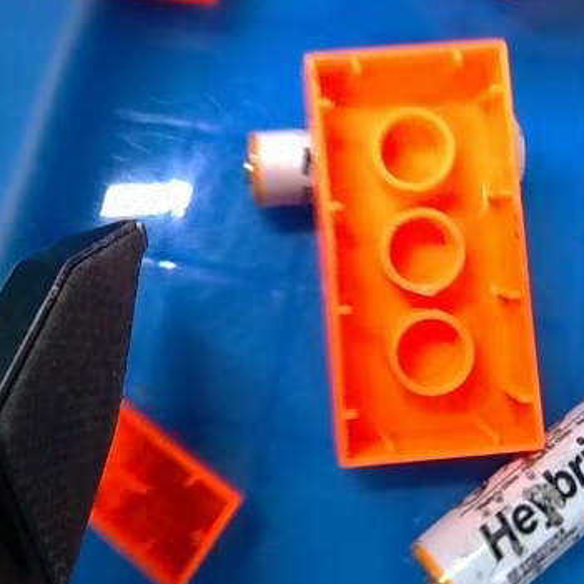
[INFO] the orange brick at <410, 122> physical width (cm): 3.1
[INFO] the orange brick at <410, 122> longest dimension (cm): 6.3
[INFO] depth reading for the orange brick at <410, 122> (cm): 10.7
